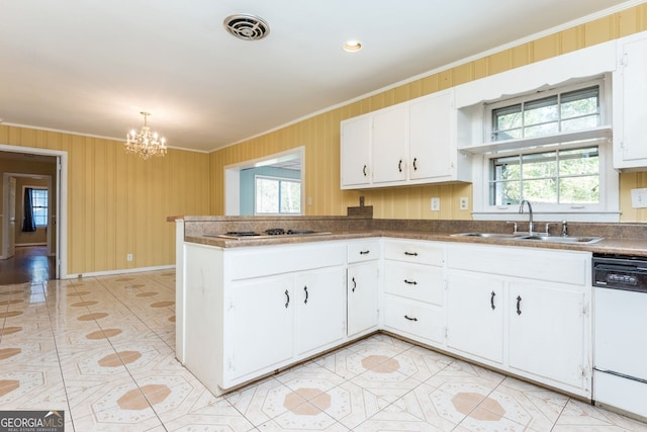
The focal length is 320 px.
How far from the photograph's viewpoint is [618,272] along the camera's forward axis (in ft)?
5.16

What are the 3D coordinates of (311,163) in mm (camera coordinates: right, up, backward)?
(-154, 694, -4207)

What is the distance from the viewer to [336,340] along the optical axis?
2326 millimetres

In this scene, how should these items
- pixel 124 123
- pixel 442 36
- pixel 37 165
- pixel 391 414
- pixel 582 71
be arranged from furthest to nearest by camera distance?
pixel 37 165
pixel 124 123
pixel 442 36
pixel 582 71
pixel 391 414

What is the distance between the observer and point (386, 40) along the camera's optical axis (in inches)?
96.5

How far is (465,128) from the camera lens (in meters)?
2.59

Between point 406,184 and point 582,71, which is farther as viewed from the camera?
point 406,184

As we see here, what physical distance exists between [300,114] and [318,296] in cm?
280

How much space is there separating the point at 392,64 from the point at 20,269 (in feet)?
23.7

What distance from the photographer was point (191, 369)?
207 centimetres

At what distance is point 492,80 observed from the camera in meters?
2.33

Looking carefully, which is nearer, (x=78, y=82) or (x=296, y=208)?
(x=78, y=82)

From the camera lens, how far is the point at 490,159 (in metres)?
2.67

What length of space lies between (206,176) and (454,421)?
6.20 m

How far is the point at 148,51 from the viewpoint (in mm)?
2578

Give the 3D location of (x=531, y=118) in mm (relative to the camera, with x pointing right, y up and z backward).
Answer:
(1621, 757, -2484)

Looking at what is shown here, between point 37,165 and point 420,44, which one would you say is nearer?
point 420,44

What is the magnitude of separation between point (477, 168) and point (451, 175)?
33 cm

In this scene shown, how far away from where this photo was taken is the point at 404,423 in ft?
5.16

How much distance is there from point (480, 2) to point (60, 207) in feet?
19.8

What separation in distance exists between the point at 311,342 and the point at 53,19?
2.82m

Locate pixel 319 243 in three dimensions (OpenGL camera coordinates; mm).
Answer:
(-25, -191, -2223)

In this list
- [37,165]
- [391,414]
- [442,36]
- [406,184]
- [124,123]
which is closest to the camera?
[391,414]
